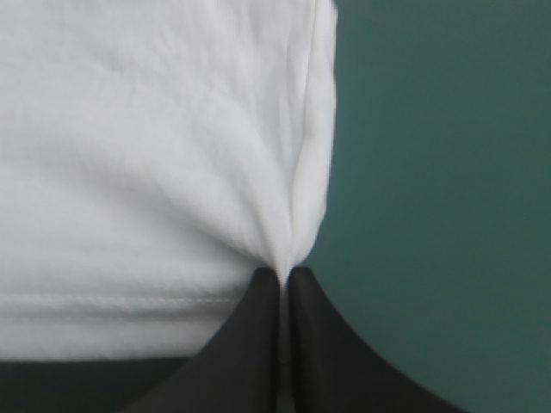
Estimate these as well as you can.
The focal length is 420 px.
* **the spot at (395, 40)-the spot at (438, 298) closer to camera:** The spot at (438, 298).
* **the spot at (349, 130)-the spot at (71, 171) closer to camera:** The spot at (71, 171).
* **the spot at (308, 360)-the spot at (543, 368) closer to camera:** The spot at (308, 360).
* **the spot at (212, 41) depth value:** 17.6 centimetres.
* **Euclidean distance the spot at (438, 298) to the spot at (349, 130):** 8.0 centimetres.
